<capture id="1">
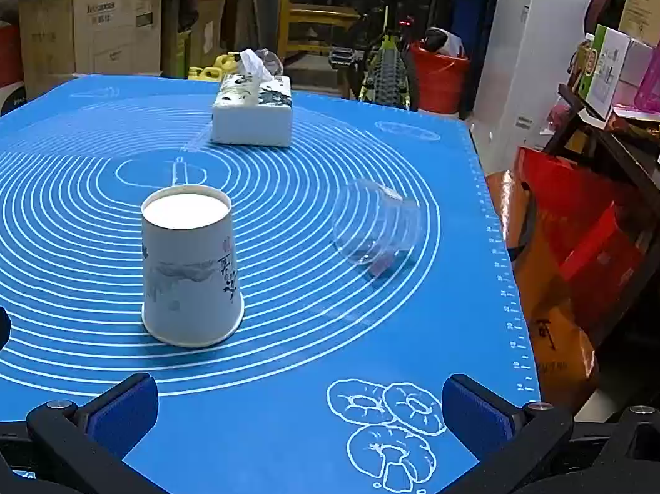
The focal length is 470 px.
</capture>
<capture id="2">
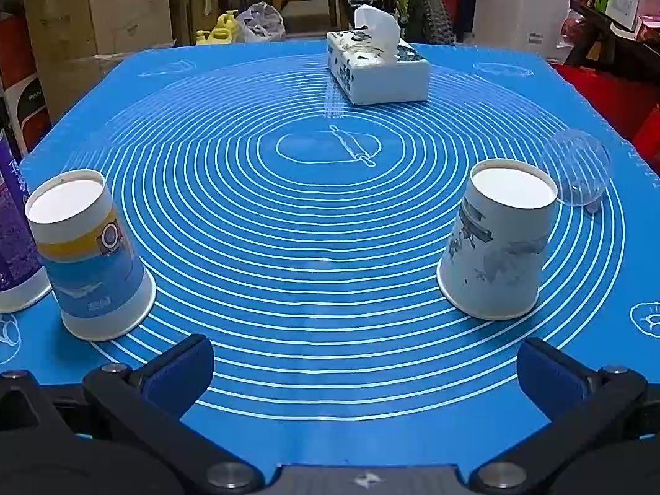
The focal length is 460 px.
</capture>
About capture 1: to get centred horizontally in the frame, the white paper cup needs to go right.
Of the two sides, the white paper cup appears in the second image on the right.
